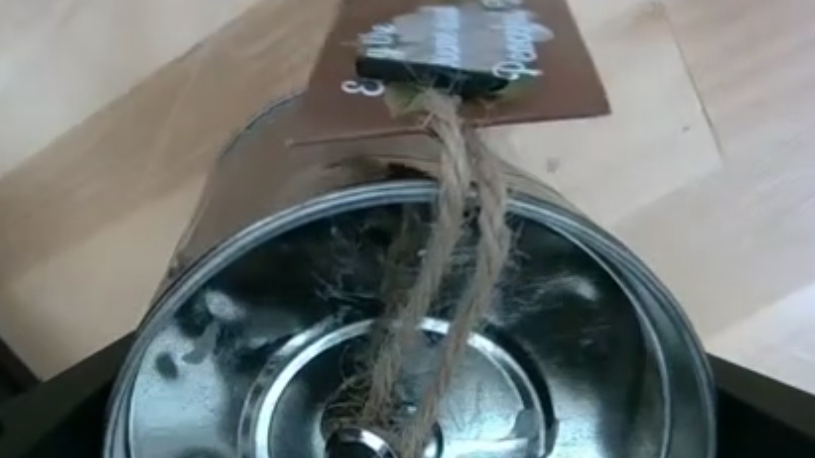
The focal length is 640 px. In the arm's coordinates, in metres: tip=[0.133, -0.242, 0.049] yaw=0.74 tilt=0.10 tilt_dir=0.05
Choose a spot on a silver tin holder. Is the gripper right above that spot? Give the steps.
Silver tin holder: pixel (409, 399)
Spot straight below the gripper: (374, 348)
Offset right in the picture ≈ -0.001 m
Offset up in the picture ≈ 0.016 m (measured parallel to the ground, though from here the point appears below the landing spot)
Picture right, in the arm's axes = (cos(yaw), sin(yaw)) = (cos(0.74), sin(0.74)) = (0.738, 0.674)
Picture up, in the arm's axes = (-sin(yaw), cos(yaw)) = (-0.674, 0.738)
Move = offset right × picture right + offset up × picture up = -0.001 × (0.738, 0.674) + 0.016 × (-0.674, 0.738) = (-0.012, 0.011) m
Target = tip + move = (0.133, -0.242) + (-0.012, 0.011) = (0.121, -0.231) m
Length of the move = √((-0.012)² + 0.011²) = 0.016 m
Lined up (within 0.02 m)? 0.016 < 0.02, so yes
